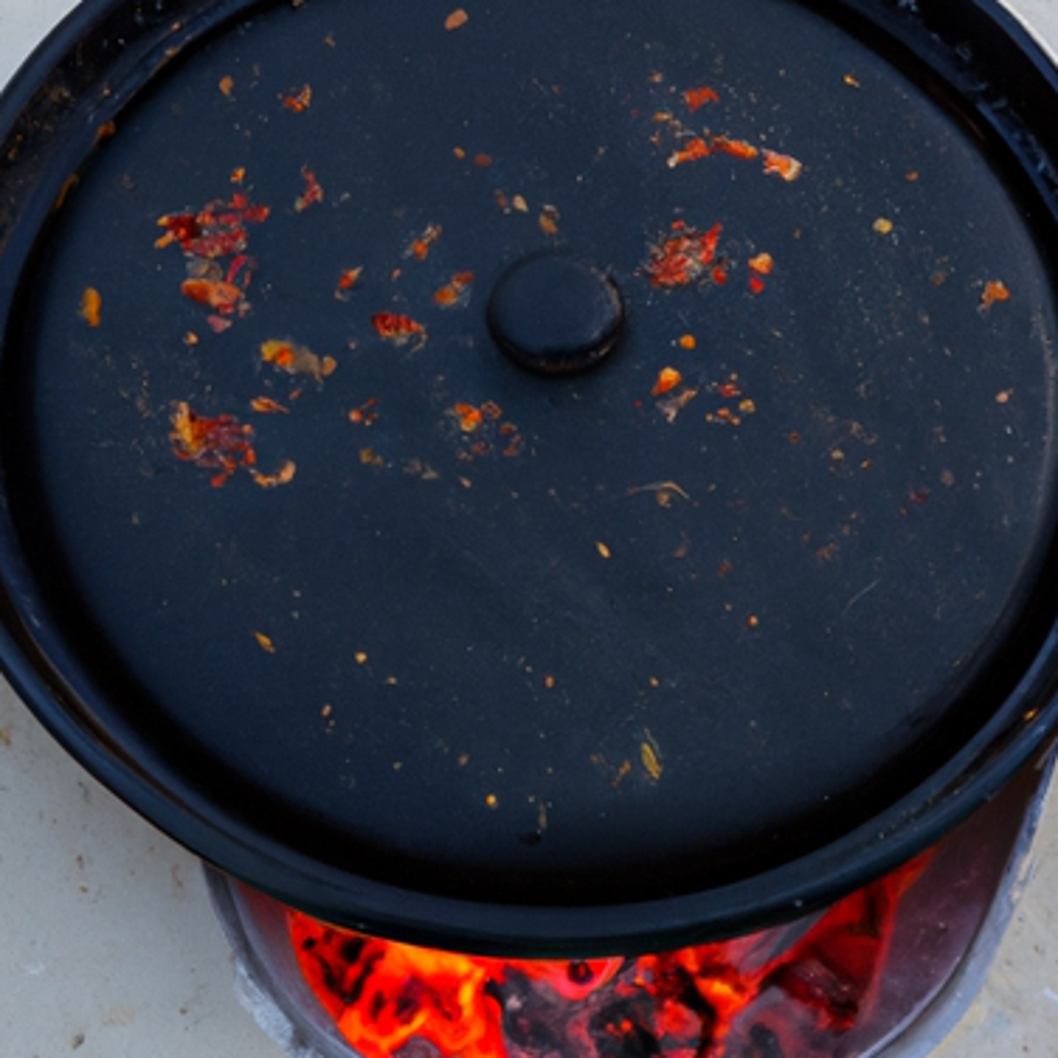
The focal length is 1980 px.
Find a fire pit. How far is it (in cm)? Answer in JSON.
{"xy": [648, 1008], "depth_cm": 66.7}
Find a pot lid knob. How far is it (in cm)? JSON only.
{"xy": [555, 313], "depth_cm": 53.0}
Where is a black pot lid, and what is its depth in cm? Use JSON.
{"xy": [538, 434], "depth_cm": 54.6}
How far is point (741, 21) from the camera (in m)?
0.577
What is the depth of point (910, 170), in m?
0.566
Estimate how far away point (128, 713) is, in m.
0.546
